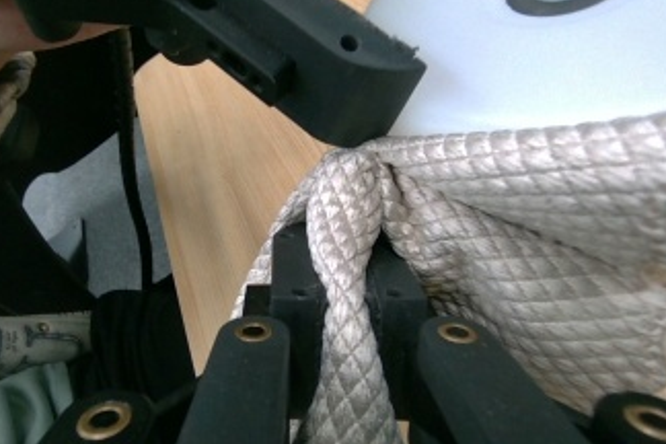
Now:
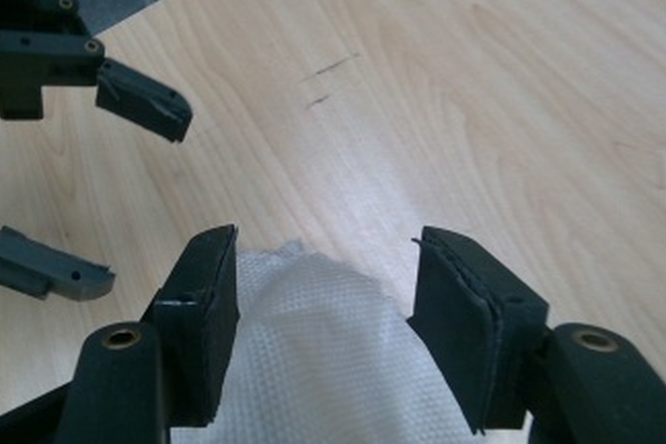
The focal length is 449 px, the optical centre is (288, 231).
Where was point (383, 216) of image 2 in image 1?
out of view
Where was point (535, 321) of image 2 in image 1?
on the gripper
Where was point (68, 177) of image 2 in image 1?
hidden
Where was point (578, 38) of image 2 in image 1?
out of view
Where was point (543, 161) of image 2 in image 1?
out of view
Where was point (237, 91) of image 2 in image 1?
out of view
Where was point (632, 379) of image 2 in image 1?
on the gripper
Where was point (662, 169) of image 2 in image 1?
out of view
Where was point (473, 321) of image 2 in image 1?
on the gripper
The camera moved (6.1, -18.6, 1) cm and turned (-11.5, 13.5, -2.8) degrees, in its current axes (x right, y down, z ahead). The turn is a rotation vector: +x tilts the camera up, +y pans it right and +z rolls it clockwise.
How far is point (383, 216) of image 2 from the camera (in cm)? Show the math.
In image 1: out of view, so can't triangulate
Depth ≈ 24.3 cm
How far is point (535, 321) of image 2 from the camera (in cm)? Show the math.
In image 1: it moves with the camera, so can't triangulate
Depth ≈ 7.0 cm
